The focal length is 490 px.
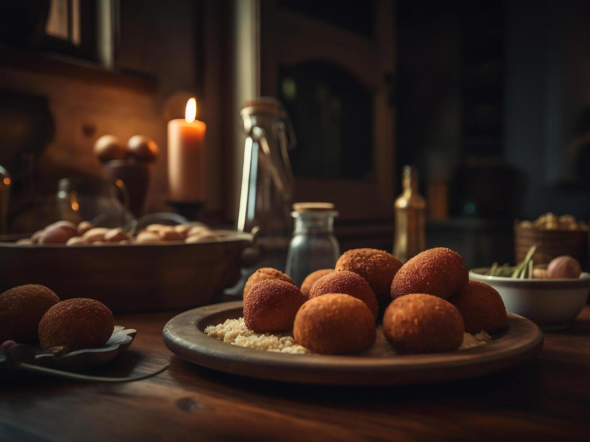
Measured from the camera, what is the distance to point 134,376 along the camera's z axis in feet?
1.35

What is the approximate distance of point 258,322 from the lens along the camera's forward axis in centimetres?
46

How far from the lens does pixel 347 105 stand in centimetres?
241

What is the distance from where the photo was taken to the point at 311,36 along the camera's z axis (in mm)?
2026

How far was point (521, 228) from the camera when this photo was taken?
88 cm

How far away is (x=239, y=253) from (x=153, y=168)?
32.9 inches

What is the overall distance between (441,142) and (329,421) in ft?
11.2

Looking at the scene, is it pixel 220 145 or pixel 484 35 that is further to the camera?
pixel 484 35

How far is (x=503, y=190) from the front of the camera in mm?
2979

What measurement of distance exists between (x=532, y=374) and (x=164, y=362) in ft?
1.07

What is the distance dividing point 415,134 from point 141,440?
357 centimetres

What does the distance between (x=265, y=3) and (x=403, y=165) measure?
2.21m

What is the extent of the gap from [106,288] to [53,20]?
1.02 metres

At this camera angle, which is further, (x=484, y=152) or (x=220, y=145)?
(x=484, y=152)

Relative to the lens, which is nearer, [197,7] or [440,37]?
[197,7]

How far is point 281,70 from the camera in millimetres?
1949

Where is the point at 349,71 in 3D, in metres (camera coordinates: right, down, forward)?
(0.25, -0.69, 2.29)

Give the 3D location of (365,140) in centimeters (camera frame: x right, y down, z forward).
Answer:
(36, -41, 248)

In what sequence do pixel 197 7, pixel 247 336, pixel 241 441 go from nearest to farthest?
1. pixel 241 441
2. pixel 247 336
3. pixel 197 7

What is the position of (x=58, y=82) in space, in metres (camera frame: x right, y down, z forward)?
(-0.62, -0.36, 1.31)

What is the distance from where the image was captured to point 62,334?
43 centimetres

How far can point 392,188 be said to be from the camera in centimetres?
261

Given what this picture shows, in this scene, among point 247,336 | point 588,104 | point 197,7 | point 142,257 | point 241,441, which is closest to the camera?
point 241,441
